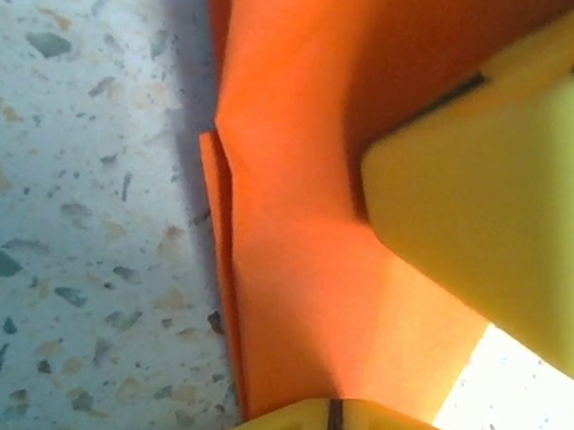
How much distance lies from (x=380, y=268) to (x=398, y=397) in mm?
25

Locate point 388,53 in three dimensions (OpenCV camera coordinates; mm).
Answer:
(16, -25, 86)

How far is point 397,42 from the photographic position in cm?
8.6

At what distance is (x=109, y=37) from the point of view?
7.0cm

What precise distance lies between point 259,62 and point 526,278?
4.4 centimetres

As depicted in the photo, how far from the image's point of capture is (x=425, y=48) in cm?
8.9

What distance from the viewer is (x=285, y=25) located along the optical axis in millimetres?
77

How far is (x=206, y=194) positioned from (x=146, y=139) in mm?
11

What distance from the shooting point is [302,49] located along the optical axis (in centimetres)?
7.9

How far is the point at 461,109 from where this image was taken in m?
0.068

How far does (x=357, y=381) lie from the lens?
3.63 inches

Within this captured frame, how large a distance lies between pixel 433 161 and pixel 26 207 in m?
0.050

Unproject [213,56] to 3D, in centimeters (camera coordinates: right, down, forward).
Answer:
(-1.0, -2.1, 7.6)

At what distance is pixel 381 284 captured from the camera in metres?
0.091

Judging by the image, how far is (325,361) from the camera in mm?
88

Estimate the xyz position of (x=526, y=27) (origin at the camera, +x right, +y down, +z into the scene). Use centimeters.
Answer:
(4.3, -3.4, 9.8)

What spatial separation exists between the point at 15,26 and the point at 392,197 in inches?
1.99

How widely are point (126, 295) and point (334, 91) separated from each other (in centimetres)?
4.1
